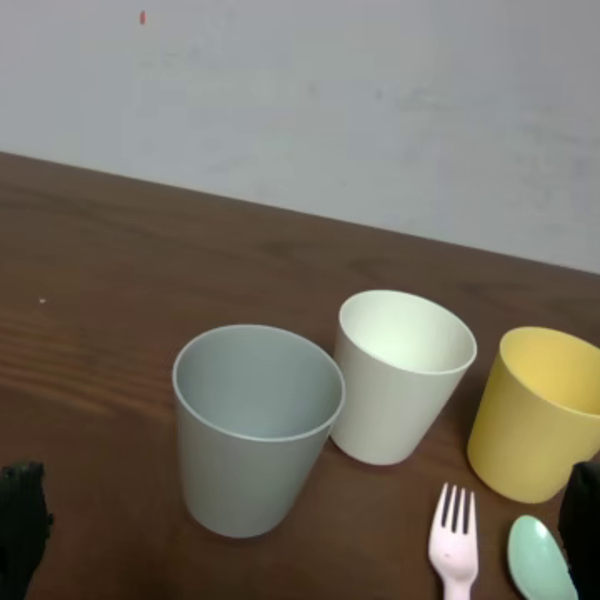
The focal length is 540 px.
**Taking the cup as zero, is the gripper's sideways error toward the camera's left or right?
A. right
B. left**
B.

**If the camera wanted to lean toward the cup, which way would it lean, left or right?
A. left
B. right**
B.

